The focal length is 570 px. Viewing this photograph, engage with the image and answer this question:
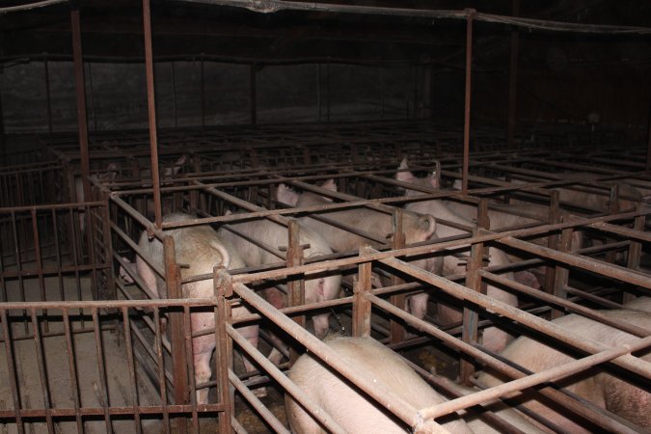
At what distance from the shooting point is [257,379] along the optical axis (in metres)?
3.68

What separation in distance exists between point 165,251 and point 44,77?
931 centimetres

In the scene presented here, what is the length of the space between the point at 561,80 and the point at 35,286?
11106mm

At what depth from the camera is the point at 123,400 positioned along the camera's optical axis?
4.24 m

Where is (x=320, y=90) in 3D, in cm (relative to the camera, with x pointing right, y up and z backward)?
(-12, 303, -1362)

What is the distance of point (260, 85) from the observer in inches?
511

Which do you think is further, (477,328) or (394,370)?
(477,328)

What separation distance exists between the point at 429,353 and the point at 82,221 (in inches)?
194

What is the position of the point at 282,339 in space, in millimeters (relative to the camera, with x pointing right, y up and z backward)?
(-338, -956, -4434)

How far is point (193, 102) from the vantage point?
490 inches

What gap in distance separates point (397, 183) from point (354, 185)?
2.92 meters

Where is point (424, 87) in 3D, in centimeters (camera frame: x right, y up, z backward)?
(266, 347, -1524)

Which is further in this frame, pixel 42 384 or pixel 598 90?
pixel 598 90

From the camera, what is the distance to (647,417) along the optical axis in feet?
9.06

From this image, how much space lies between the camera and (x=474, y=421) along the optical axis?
2.64 m

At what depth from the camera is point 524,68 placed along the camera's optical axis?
13234 mm

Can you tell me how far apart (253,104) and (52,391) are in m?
8.21

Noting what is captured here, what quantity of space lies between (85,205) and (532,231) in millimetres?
3612

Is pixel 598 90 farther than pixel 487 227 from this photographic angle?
Yes

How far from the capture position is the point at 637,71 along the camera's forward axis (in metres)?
11.0

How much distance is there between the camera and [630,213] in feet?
11.9

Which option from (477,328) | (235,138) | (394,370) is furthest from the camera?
(235,138)

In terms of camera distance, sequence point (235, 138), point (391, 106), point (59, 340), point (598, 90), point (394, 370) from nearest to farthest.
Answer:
point (394, 370)
point (59, 340)
point (235, 138)
point (598, 90)
point (391, 106)
